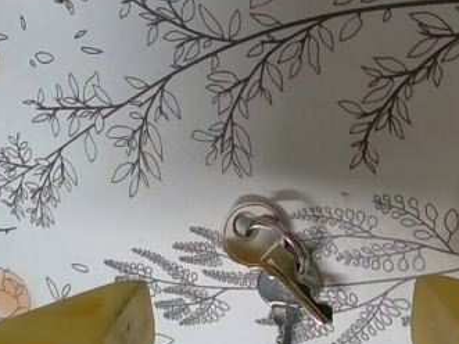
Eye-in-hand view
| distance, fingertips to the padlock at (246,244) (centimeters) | 3 |
